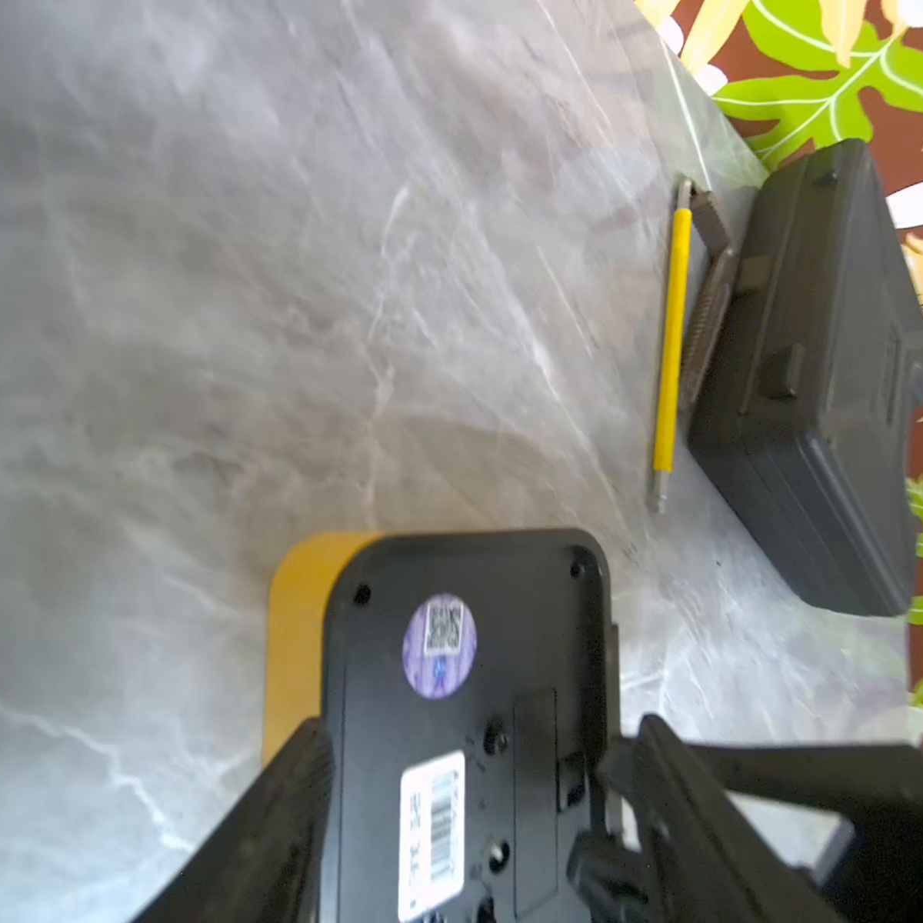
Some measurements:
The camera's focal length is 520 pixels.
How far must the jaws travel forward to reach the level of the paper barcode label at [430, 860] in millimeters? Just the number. 9
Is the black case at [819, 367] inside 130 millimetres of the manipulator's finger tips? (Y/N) N
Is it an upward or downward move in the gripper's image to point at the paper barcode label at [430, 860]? down
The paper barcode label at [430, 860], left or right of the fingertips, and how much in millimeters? left: 12
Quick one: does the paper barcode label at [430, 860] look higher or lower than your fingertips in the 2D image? lower
